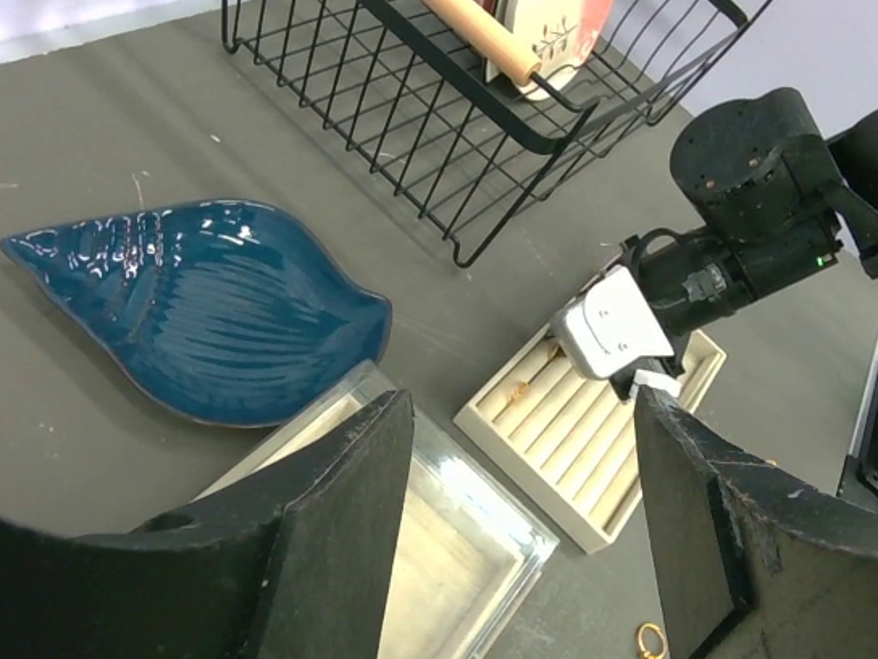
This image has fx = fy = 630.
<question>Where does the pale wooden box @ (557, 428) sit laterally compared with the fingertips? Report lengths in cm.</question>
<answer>About 2.7 cm to the right, I think.</answer>
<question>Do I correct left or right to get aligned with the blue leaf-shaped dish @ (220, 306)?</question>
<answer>Left, judging by the image.</answer>
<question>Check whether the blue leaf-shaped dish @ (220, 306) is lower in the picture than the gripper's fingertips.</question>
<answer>No.</answer>
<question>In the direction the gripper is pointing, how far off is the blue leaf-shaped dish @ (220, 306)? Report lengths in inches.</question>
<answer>Approx. 7.2 in.</answer>
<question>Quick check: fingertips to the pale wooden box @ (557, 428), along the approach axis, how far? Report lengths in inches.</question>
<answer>Approx. 6.2 in.</answer>
